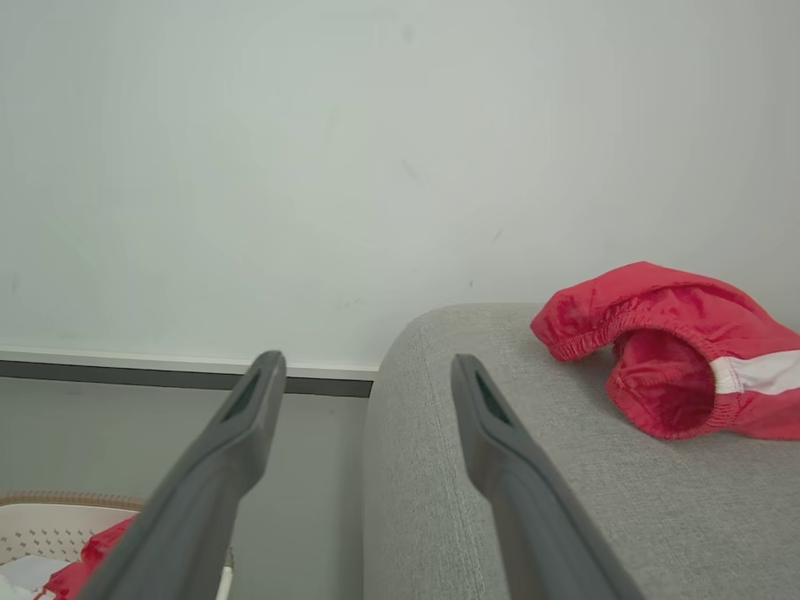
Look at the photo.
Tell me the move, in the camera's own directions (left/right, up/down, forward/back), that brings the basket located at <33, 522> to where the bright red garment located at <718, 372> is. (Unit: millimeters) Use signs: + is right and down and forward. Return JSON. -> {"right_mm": 570, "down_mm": -179, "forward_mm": -199}
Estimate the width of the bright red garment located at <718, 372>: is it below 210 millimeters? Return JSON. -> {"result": true}
